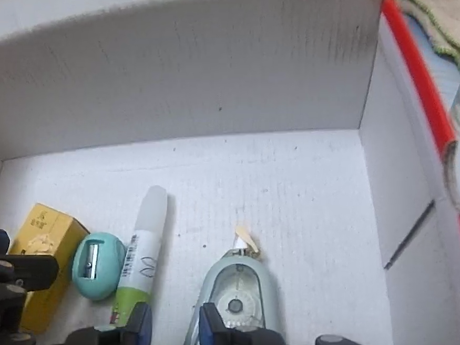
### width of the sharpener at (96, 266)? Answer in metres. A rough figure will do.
~0.03 metres

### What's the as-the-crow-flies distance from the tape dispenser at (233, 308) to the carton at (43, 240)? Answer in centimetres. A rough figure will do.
~11 centimetres

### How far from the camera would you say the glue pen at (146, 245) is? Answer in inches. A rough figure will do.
~9 inches

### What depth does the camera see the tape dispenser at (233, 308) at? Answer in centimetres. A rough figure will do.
~20 centimetres

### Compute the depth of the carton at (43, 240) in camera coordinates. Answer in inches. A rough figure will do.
~9 inches

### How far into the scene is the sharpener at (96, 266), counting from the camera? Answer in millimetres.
~222 millimetres

